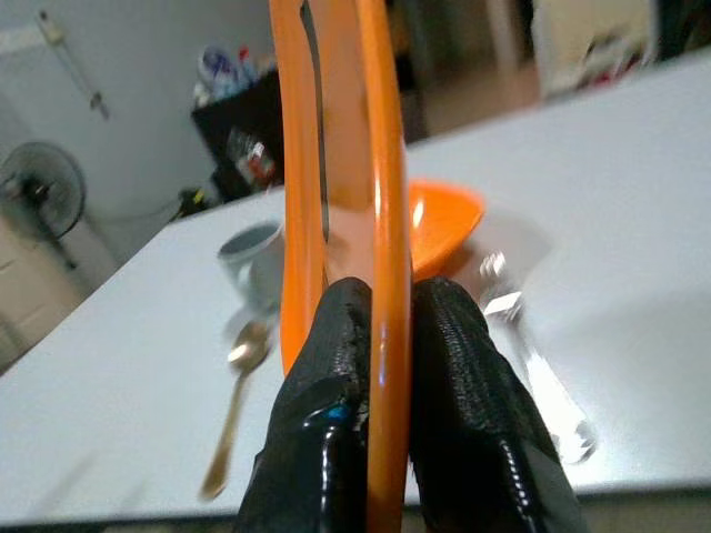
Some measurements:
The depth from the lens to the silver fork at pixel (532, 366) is 12.0 inches.
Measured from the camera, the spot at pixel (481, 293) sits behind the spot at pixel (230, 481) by 3.2 inches.
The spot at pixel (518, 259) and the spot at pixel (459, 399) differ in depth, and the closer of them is the spot at pixel (459, 399).
